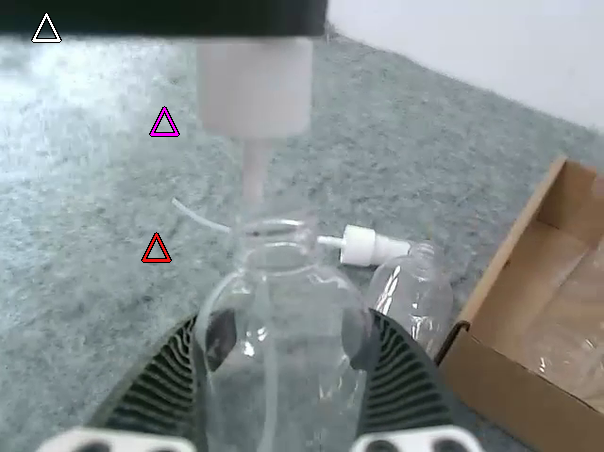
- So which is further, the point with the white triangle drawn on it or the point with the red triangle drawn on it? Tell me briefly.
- The point with the red triangle drawn on it, by depth.
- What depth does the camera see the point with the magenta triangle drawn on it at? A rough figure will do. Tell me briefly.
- Depth: 14 inches.
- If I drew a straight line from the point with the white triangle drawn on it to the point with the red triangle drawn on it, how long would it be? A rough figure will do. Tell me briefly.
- It's about 8 inches.
